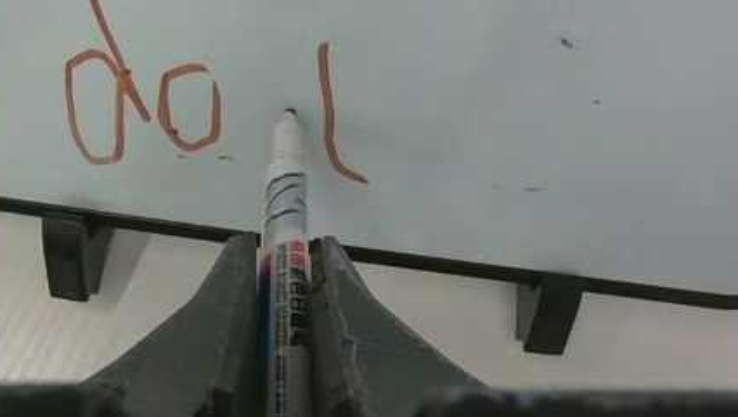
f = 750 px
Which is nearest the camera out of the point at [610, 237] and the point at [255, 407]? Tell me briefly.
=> That would be the point at [255, 407].
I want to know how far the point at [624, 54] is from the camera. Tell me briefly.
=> The camera is 202 millimeters from the point at [624, 54].
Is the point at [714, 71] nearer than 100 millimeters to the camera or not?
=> No
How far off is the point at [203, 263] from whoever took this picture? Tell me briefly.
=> The point at [203, 263] sits about 265 millimeters away.
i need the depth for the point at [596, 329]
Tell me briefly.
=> About 279 millimeters from the camera.
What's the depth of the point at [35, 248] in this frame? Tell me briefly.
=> It's 256 millimeters away.
